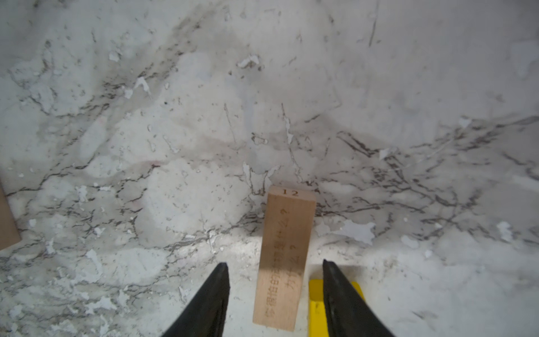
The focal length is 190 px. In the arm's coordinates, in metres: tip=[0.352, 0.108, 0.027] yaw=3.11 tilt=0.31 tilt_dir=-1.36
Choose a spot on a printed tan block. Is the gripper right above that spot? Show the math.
Printed tan block: at (284, 257)
Spot straight below the gripper: (272, 266)
Error right in the image ≈ 0.007 m
Error up in the image ≈ 0.005 m
Image right, in the arm's axes = (cos(yaw), sin(yaw)) = (cos(3.11), sin(3.11)) = (-1.000, 0.032)
Image up, in the arm's axes = (-sin(yaw), cos(yaw)) = (-0.032, -1.000)
Move = error right · image right + error up · image up = 0.007 · (-1.000, 0.032) + 0.005 · (-0.032, -1.000) = (-0.007, -0.005) m
New position = tip + move = (0.352, 0.108) + (-0.007, -0.005) = (0.345, 0.103) m
Length of the move = √((-0.007)² + (-0.005)²) = 0.009 m
Lined up (within 0.02 m)? 0.009 < 0.02, so yes
